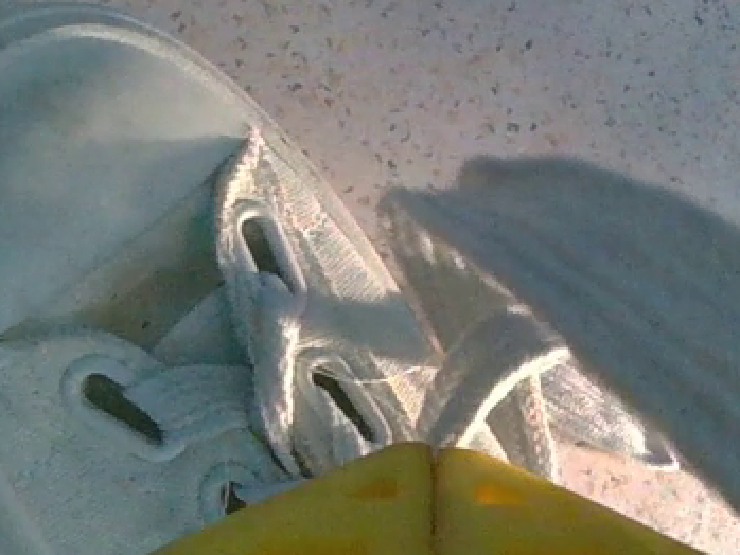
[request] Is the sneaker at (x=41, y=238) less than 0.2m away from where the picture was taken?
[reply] yes
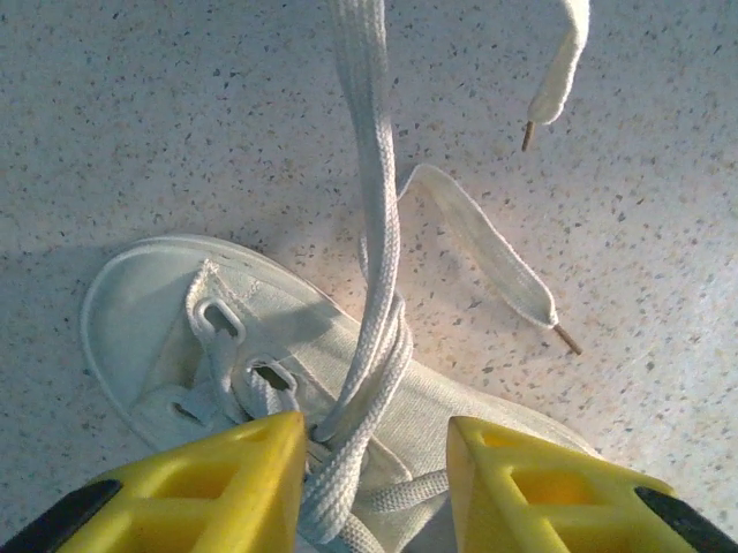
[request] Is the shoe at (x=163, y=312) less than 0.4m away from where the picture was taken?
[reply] yes
